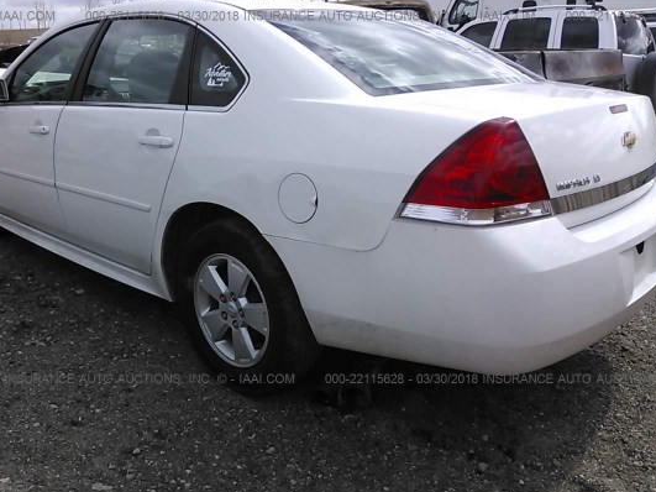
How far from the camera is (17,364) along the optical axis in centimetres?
298

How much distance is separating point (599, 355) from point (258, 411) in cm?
156

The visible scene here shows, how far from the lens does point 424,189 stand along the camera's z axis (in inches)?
78.8

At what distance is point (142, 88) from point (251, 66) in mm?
712

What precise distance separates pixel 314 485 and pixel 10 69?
10.1 feet

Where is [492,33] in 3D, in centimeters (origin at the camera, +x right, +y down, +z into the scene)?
(270, -349, 1084)

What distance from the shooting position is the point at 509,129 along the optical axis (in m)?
2.01

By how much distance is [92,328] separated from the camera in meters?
3.32

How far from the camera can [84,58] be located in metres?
3.31

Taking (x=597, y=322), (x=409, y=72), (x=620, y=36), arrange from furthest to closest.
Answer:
(x=620, y=36) → (x=409, y=72) → (x=597, y=322)

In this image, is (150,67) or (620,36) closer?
(150,67)

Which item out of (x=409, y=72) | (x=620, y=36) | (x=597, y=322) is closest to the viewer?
(x=597, y=322)

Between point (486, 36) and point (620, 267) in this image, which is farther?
point (486, 36)

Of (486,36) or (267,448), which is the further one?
(486,36)

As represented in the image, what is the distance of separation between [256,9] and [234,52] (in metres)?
0.32

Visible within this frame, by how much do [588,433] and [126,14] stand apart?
2.76 meters

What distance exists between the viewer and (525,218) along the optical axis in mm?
2000

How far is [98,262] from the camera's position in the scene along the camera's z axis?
329 cm

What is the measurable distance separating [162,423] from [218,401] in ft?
0.80

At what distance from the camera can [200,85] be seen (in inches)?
106

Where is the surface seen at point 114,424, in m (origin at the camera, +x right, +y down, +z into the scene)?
(-0.83, 0.69, 2.55)

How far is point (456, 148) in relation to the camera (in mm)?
1990

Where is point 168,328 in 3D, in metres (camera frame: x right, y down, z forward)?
(-0.81, 0.42, 3.33)
